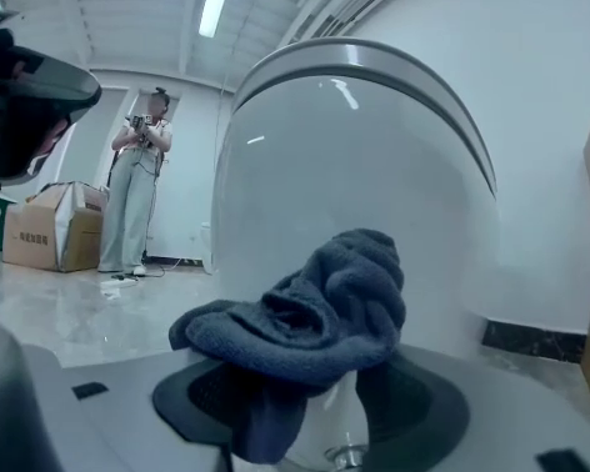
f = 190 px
[request] Compute the depth of the spot at (205, 210) in camera coordinates. I need it in m. Round it.
[reply] I'd say 2.4 m.
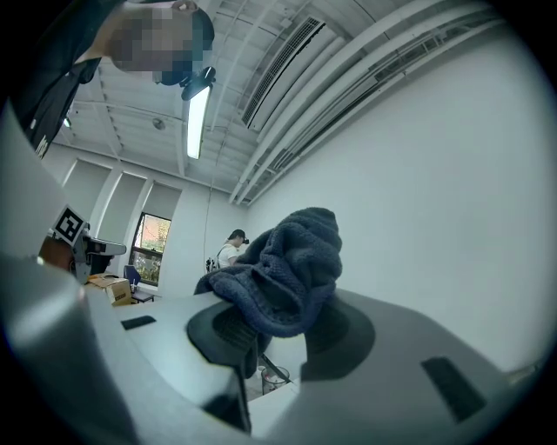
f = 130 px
[request] Compute the depth of the spot at (250, 104) in camera coordinates. I need it in m. Round it.
[reply] I'd say 1.1 m.
